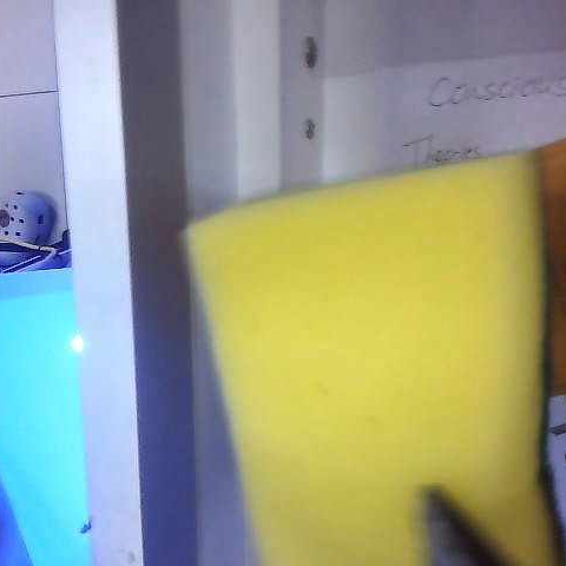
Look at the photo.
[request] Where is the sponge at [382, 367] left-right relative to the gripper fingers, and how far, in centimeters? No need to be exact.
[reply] Probably 3 centimeters to the right.
